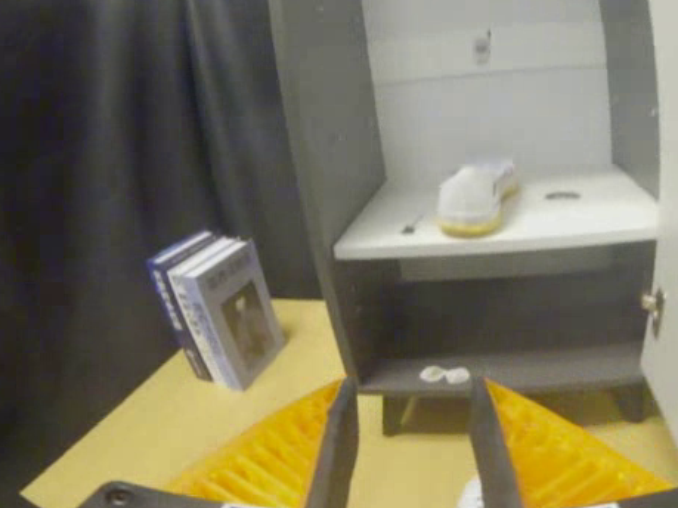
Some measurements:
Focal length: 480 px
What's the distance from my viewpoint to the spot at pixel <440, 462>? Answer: 560 millimetres.
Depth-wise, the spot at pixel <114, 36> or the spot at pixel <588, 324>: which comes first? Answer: The spot at pixel <588, 324>.
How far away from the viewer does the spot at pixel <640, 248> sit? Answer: 498 millimetres.
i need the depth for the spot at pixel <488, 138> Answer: 651 millimetres.
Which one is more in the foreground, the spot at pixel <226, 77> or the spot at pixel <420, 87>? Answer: The spot at pixel <420, 87>.
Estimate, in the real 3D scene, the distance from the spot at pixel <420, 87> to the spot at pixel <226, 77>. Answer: 431 millimetres.
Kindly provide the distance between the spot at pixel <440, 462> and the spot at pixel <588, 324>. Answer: 279 millimetres.
